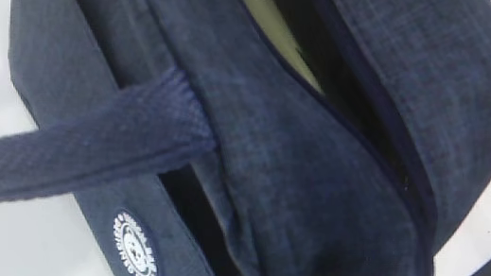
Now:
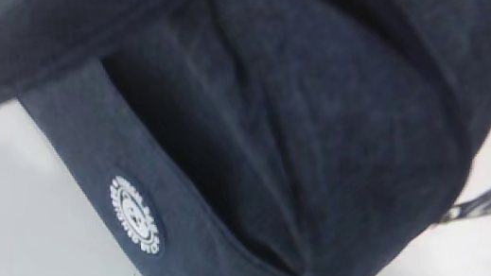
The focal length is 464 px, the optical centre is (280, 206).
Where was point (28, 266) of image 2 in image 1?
out of view
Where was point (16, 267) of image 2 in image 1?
out of view
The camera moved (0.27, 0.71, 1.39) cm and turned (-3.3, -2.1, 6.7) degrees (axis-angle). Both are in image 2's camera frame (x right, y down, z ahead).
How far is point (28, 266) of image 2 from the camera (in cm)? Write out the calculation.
Same point in image 1: out of view, so can't triangulate
Depth by eye ≈ 20.5 cm
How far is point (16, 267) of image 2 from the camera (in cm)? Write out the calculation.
Same point in image 1: out of view, so can't triangulate
Depth by eye ≈ 20.3 cm
